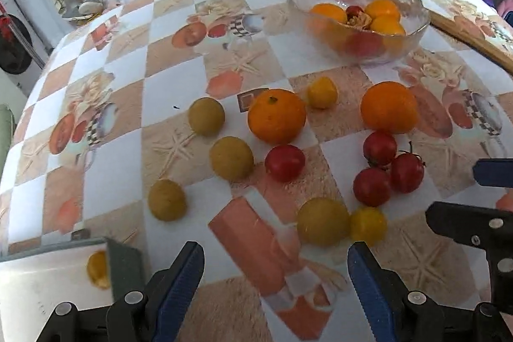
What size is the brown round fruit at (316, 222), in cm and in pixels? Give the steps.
True size ≈ 2.8 cm
Endpoints: (297, 222), (349, 222)
Apparent size = 349 - 297 = 52 px
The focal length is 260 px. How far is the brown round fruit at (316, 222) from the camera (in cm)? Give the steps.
Distance from the camera = focal length · true size / apparent size = 260 · 2.8 / 52 = 14.0 cm
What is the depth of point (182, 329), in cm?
12.8
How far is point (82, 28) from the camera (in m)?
0.310
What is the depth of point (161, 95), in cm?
20.7
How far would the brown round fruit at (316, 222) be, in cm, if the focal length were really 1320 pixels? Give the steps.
Distance from the camera = focal length · true size / apparent size = 1320 · 2.8 / 52 = 71.1 cm
